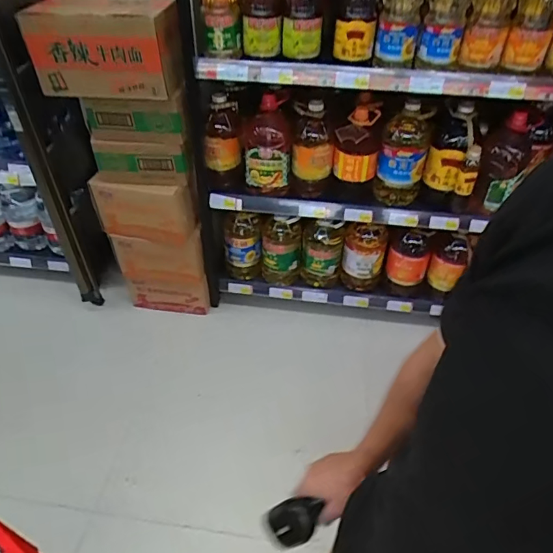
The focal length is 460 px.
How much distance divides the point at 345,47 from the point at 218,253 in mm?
884

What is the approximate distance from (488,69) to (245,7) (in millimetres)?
633

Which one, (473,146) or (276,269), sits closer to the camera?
(473,146)

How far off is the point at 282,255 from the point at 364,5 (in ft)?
2.723

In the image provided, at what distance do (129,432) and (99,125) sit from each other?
53.13 inches

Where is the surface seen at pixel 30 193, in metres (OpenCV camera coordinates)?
(-0.961, -0.324, 1.785)

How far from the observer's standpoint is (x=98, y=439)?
80.00 inches

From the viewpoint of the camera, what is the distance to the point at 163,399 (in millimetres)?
2061

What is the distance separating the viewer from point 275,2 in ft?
3.681

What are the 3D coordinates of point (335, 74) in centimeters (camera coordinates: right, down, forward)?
(15.4, -52.9, 119.9)

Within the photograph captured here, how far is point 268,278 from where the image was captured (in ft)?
5.852

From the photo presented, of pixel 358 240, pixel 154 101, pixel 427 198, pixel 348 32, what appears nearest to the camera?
pixel 348 32

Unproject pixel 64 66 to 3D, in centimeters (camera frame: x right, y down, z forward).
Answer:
(-53.8, -53.5, 116.3)

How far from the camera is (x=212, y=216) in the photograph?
1.644 m

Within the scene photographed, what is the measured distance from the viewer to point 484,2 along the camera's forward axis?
1.064 metres

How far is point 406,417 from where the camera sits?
1.783 ft

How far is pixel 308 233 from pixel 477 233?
0.558 metres

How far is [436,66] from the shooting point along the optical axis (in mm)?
1171

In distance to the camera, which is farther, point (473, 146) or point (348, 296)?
point (348, 296)

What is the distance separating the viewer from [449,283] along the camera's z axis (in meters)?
1.639

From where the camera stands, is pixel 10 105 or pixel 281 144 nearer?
pixel 10 105

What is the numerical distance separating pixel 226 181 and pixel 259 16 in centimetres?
55.2

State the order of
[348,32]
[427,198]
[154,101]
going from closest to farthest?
[348,32]
[154,101]
[427,198]
